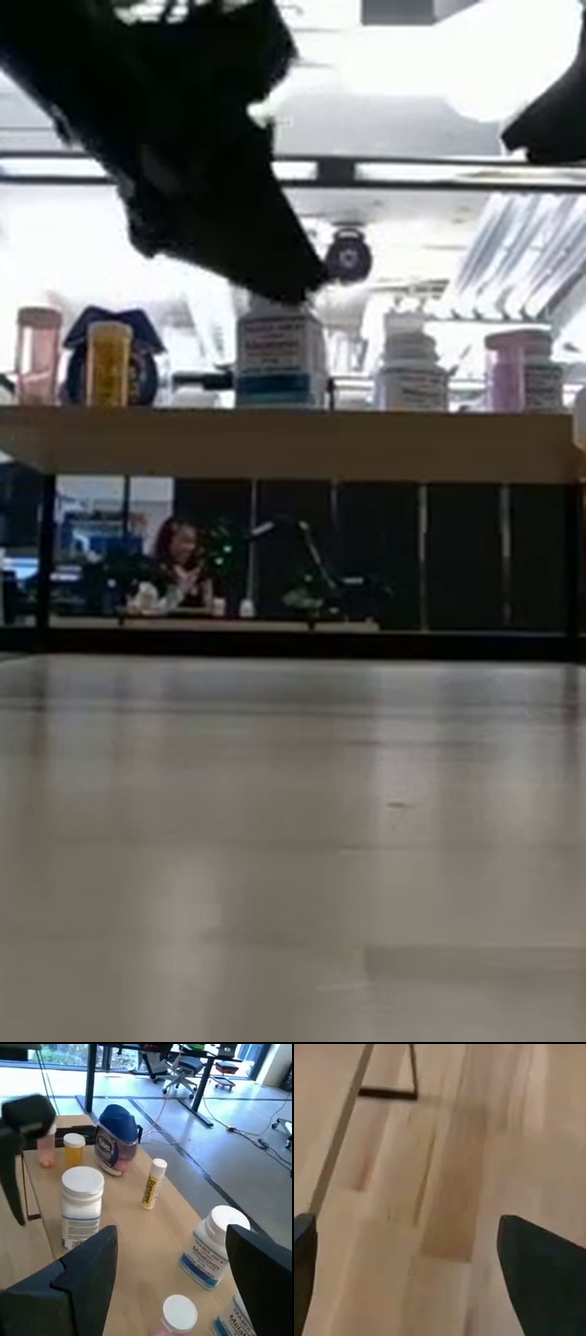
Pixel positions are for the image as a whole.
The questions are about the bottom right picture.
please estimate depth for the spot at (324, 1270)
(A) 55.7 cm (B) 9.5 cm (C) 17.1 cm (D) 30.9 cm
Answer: D
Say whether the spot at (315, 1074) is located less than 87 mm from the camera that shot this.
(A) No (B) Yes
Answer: A
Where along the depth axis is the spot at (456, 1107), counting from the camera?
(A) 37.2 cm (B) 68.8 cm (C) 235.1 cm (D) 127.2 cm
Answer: A
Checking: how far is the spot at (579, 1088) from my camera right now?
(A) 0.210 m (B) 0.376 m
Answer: B
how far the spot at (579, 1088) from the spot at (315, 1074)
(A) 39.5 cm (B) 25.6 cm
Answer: B
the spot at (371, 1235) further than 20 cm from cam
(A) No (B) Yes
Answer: B
